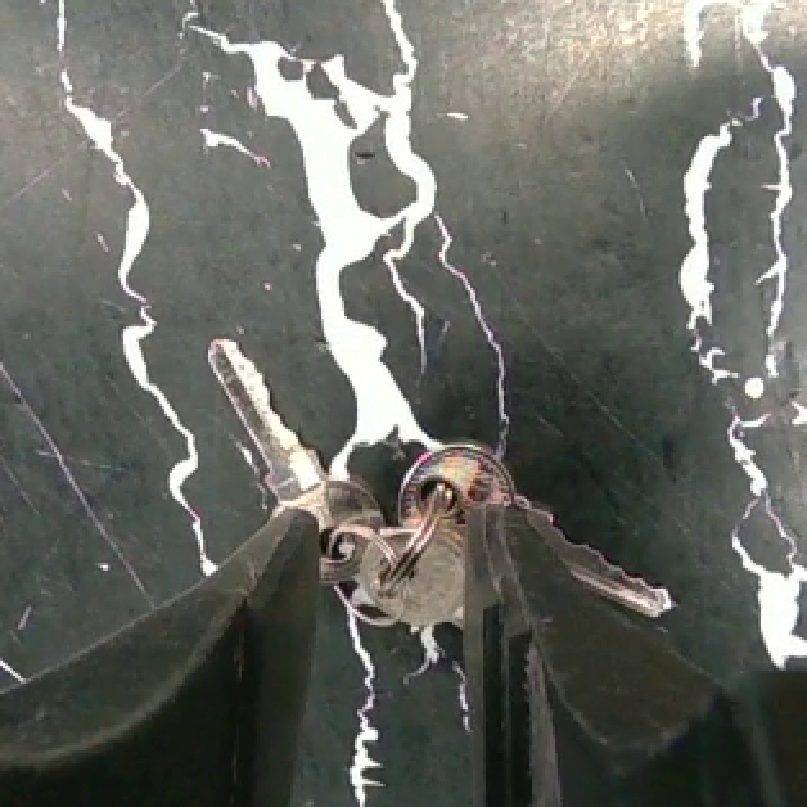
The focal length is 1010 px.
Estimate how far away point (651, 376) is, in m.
0.148
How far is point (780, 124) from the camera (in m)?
0.135
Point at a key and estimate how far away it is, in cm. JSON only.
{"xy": [296, 479], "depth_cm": 16.5}
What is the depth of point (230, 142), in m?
0.153
